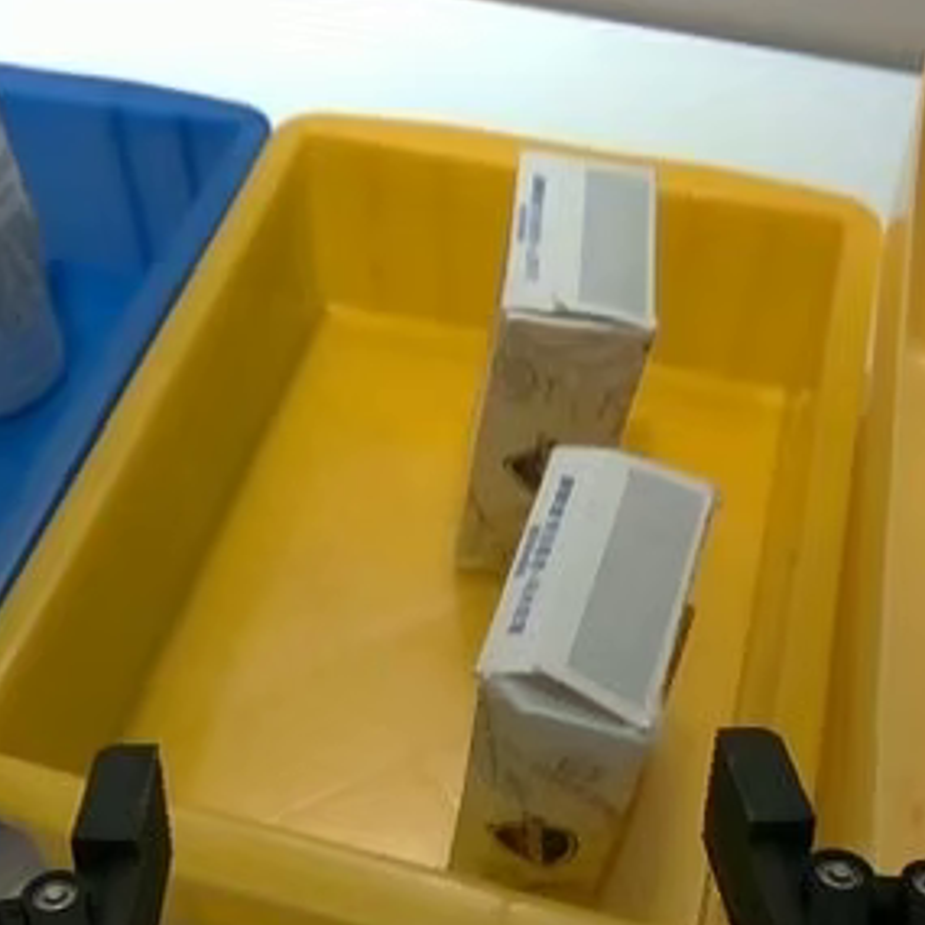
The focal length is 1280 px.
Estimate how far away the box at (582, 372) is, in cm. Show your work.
True span ≈ 3.5 cm
Edge pixels: (491, 357), (638, 381)
Span in the image = √((638 - 491)² + (381 - 357)²) = 149 px
Distance from the camera = focal length × true span / span in the image = 1280 × 3.5 / 149 = 30.1 cm
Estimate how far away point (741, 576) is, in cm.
37.4
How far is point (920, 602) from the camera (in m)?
0.369
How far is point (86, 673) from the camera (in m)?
0.315
